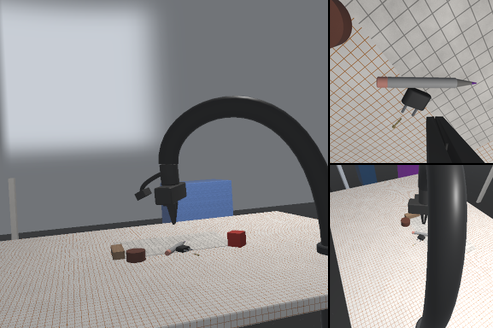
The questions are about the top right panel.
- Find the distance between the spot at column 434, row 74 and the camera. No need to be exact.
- 19 cm
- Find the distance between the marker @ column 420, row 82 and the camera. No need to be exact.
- 18 cm
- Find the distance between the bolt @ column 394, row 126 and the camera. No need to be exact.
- 22 cm
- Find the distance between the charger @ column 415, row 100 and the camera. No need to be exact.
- 19 cm
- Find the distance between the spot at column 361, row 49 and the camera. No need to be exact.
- 16 cm
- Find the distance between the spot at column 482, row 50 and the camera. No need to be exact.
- 18 cm
